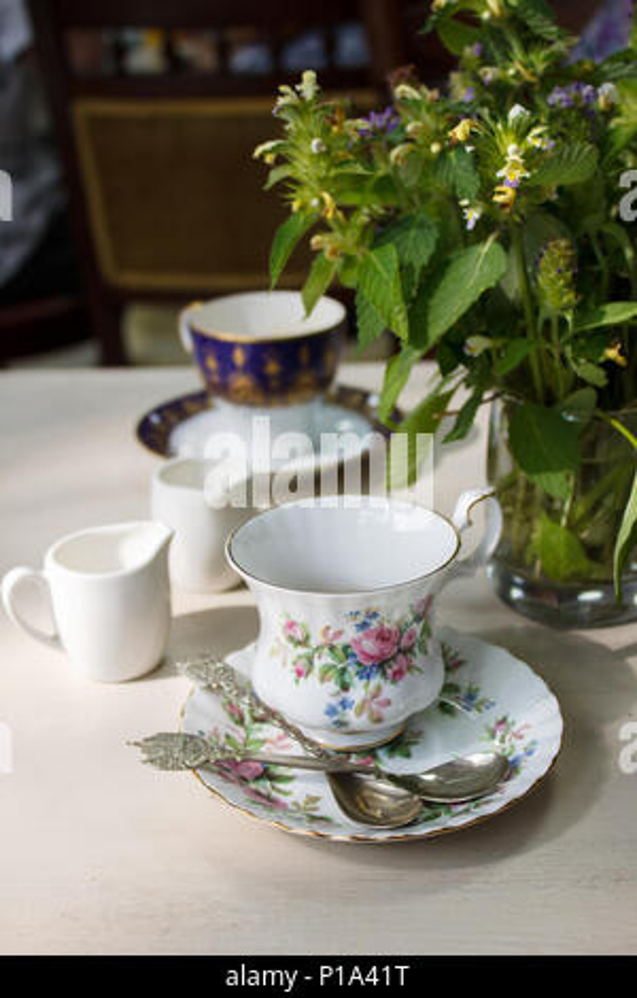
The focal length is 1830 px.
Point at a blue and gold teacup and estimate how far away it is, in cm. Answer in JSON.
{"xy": [264, 347], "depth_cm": 94.6}
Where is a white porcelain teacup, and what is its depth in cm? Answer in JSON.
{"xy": [353, 608], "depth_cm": 67.1}
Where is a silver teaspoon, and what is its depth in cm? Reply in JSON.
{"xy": [351, 780], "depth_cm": 66.9}
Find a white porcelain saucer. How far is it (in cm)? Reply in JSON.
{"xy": [419, 748], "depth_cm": 69.9}
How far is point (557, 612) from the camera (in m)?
0.775
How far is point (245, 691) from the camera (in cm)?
71.6
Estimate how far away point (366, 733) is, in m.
0.691
